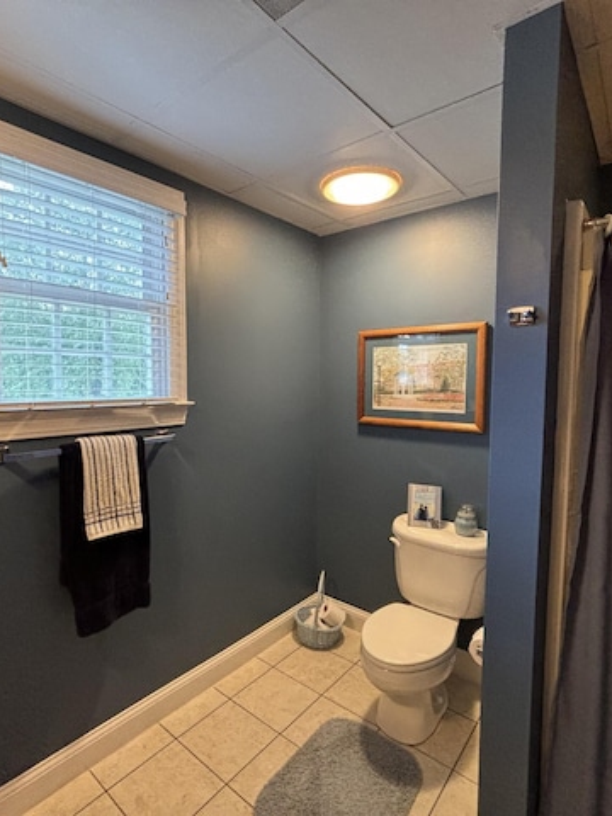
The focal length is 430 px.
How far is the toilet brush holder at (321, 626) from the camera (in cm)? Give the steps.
Edges: (293, 627), (343, 627)
Physical size ≈ 27.8 cm
Size in the image = 343 - 293 = 50 px
Distance = focal length × physical size / size in the image = 430 × 27.8 / 50 = 239.1 cm
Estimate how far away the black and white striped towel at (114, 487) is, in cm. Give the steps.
Edges: (107, 435), (115, 536)
Physical size ≈ 36.2 cm
Size in the image = √((115 - 107)² + (536 - 435)²) = 101 px
Distance = focal length × physical size / size in the image = 430 × 36.2 / 101 = 154.1 cm
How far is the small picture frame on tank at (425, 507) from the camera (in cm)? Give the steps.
Edges: (425, 483), (425, 526)
Physical size ≈ 21.0 cm
Size in the image = 526 - 483 = 43 px
Distance = focal length × physical size / size in the image = 430 × 21.0 / 43 = 210.0 cm
